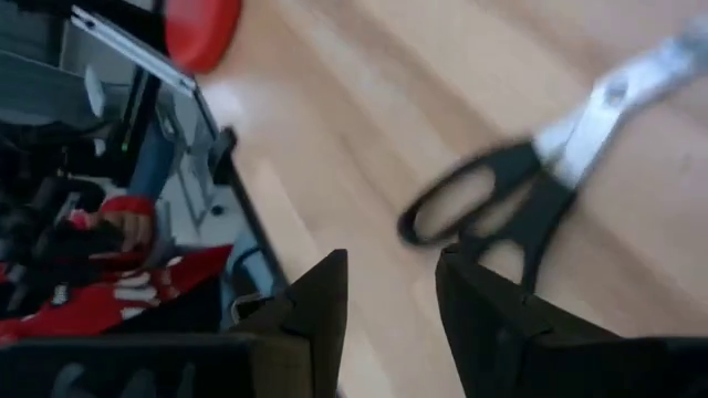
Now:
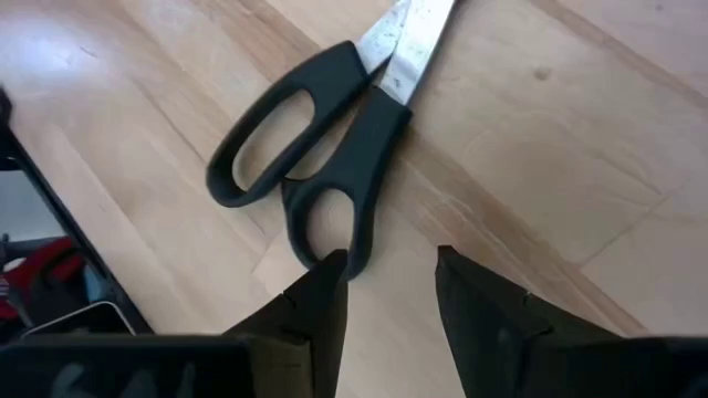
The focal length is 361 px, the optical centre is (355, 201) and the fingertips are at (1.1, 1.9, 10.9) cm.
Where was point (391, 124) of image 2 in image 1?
[560, 202]
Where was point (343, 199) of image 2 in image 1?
[514, 250]
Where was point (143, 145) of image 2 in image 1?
[336, 185]
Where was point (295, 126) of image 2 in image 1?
[477, 195]
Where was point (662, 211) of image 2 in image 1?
out of view
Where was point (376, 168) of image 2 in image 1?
[546, 232]
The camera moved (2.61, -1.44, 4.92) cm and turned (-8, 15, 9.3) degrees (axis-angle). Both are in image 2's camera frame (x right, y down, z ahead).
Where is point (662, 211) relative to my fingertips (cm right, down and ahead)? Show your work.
Match in image 1: out of view, so can't triangulate
Depth by eye ≈ 8.8 cm
Right of the camera = (x - centre x) * depth / focal length = (662 - 355) * 8.8 / 361 = 7.5 cm
Down from the camera = (y - centre y) * depth / focal length = (211 - 201) * 8.8 / 361 = 0.2 cm
From the fingertips = (right, down, depth) - fingertips = (7.5, 0.2, 8.8) - (1.1, 1.9, 10.9) = (6.4, -1.7, -2.1) cm
Between the fingers? no
